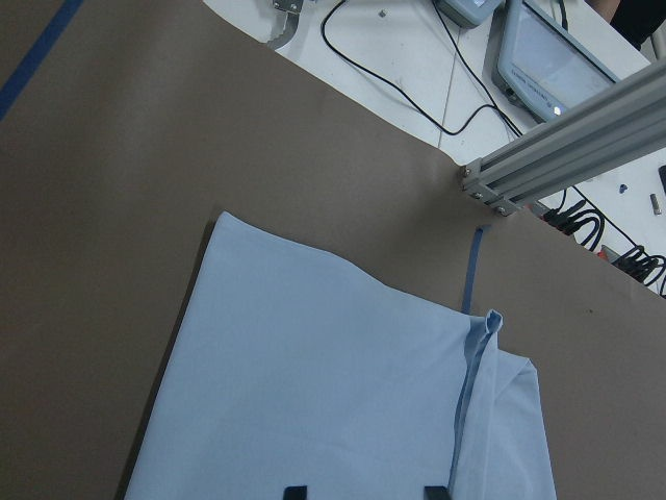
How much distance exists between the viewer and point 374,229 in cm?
42.8

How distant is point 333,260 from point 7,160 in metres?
0.233

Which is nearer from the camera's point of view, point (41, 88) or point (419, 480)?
point (41, 88)

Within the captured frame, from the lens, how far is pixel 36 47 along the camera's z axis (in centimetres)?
32.3

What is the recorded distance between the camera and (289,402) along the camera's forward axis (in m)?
0.345

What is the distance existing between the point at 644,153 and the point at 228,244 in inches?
13.26

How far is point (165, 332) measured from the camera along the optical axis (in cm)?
31.6

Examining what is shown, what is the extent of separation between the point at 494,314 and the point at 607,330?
18.9 cm

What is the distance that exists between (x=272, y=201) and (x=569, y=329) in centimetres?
36.1

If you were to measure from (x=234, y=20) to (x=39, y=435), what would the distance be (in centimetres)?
45.4

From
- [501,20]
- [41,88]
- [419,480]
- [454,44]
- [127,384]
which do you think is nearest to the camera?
[127,384]

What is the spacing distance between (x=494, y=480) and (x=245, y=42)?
0.434 metres

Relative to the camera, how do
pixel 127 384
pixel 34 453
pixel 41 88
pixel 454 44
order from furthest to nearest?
pixel 454 44 > pixel 41 88 > pixel 127 384 > pixel 34 453

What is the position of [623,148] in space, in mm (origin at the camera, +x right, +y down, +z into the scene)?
(236, -85, 392)

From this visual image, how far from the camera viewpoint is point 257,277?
359mm

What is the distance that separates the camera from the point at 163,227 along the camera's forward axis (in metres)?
0.334

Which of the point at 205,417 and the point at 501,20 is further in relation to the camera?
the point at 501,20

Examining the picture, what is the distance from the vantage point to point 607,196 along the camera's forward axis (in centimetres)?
83.8

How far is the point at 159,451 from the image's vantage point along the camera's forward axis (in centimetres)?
29.5

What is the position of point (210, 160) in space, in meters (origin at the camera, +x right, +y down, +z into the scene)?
(-0.093, -0.069, 0.366)

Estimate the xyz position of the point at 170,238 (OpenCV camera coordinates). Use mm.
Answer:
(-113, -10, 334)

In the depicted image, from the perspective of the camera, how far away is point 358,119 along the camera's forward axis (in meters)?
0.453
